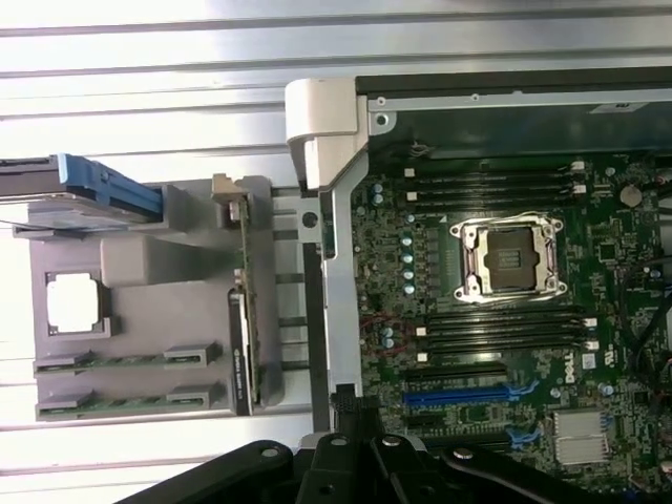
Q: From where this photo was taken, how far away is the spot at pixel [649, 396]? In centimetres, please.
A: roughly 36.6 centimetres
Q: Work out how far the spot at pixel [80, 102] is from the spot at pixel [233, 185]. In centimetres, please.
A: roughly 23.4 centimetres
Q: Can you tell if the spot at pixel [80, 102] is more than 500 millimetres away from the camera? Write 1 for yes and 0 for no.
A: 0
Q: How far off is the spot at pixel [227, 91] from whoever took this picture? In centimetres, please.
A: roughly 38.4 centimetres
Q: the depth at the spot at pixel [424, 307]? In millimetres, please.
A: roughly 364 millimetres
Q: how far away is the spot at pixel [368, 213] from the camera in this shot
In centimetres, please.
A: roughly 36.5 centimetres
